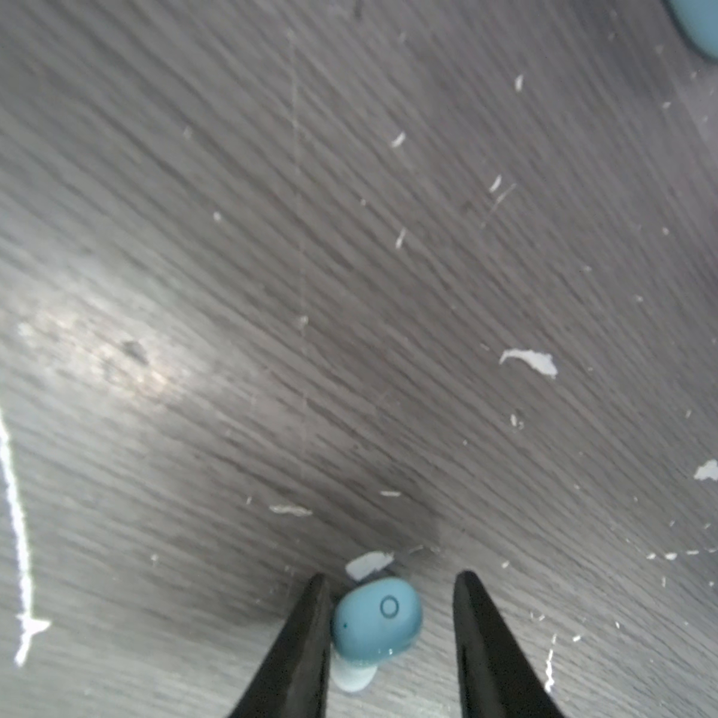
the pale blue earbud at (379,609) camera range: 90 millimetres
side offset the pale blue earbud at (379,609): left by 5 millimetres
